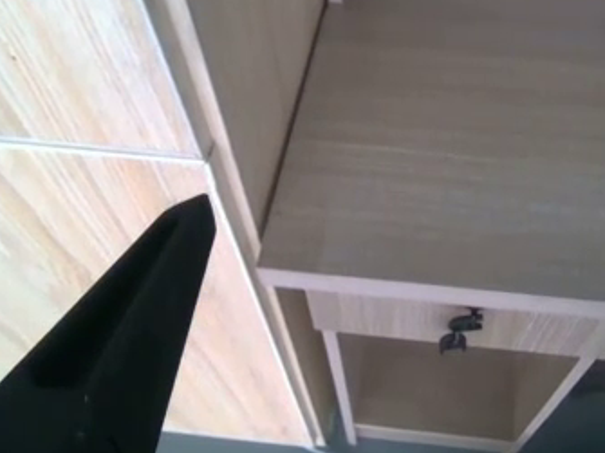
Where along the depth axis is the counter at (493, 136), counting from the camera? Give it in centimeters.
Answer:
50.2 cm
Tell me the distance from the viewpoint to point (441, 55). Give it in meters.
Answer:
0.564 m
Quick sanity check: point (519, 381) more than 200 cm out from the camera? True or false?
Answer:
false
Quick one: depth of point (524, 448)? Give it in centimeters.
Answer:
99.0 cm
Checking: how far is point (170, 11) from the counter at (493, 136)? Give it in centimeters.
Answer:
30.5 cm
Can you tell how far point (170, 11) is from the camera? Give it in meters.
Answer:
0.301 m
